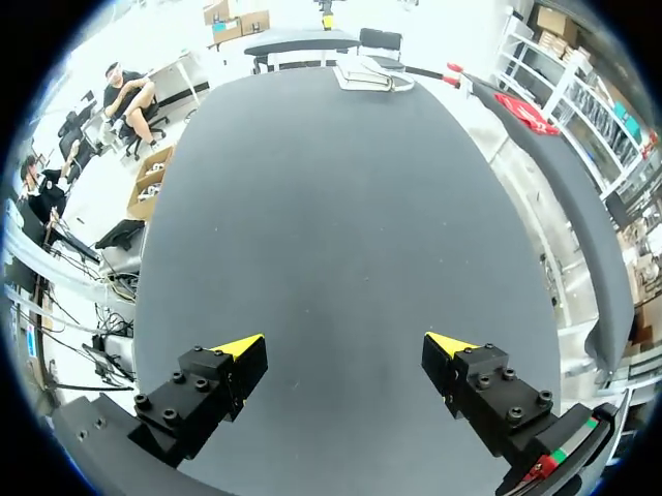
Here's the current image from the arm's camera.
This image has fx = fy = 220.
Query: What depth would a depth sensor at the camera report for pixel (395,130), in m? Answer in JSON.
Result: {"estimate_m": 0.39}
Query: Let me know whether pixel (522,285) is farther from the camera than 0.5 metres. Answer in JSON.
Result: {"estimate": false}
Query: Tell me how far into the scene pixel (380,74) sits, measured from the camera. (in m) Answer in JSON.
Result: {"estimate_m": 0.42}
Query: State how much farther from the camera pixel (283,100) is than pixel (159,290). (in m) Answer in JSON.
Result: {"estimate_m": 0.19}
Query: Which lies at the greater depth: pixel (274,256) or pixel (182,179)? Answer in JSON.
Result: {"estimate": "pixel (182,179)"}
Query: Can you estimate how far pixel (182,179) is from pixel (395,130), in m? Answer in JSON.
Result: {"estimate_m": 0.43}
Query: I'd like to know the distance between pixel (283,100) and pixel (522,285). (in m) Answer in JSON.
Result: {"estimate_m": 0.63}
